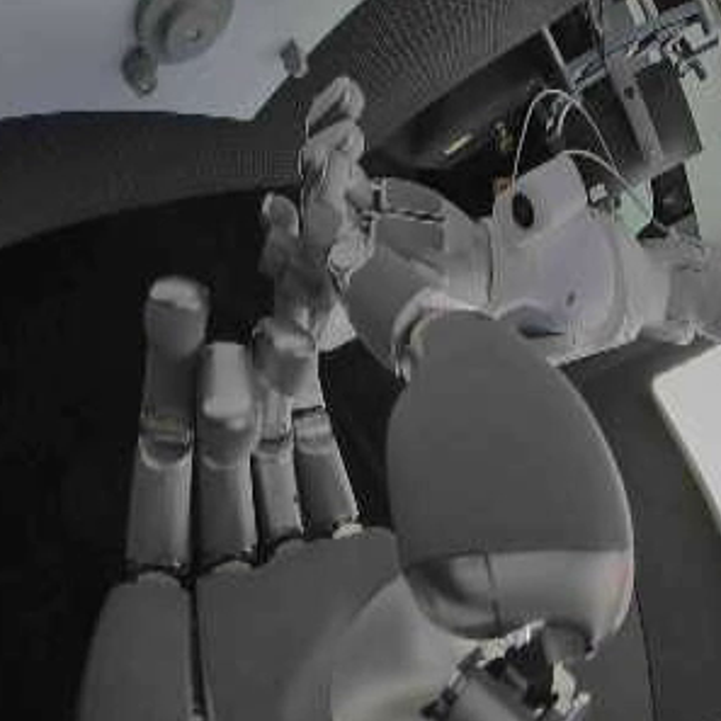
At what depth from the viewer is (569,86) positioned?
85.0 centimetres

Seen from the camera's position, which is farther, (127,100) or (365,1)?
(365,1)

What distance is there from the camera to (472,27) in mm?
362

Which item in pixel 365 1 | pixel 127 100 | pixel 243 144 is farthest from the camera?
pixel 243 144

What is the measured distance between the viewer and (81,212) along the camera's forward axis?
0.22 m

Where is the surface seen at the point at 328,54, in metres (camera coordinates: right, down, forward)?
(-0.033, -0.254, 0.278)

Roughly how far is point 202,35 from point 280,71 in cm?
13.1

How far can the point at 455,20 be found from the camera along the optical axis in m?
0.33

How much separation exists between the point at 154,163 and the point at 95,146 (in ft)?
0.26

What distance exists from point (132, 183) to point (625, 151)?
147.6 cm

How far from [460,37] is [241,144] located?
34.4cm

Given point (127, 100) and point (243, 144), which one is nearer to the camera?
point (127, 100)

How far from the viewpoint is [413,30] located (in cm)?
31.0

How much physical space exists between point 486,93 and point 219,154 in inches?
51.92

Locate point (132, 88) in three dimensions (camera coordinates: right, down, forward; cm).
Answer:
(-14.3, -13.4, 14.5)

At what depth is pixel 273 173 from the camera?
0.47 m

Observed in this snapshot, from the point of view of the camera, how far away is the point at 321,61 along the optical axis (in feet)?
0.93

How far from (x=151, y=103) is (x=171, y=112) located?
31 mm

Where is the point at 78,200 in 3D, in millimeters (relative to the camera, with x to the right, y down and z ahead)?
(-246, -109, 206)

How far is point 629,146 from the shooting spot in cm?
87.7

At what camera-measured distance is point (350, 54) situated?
299 mm

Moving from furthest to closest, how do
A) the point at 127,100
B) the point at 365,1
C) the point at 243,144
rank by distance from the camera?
the point at 243,144 > the point at 365,1 > the point at 127,100
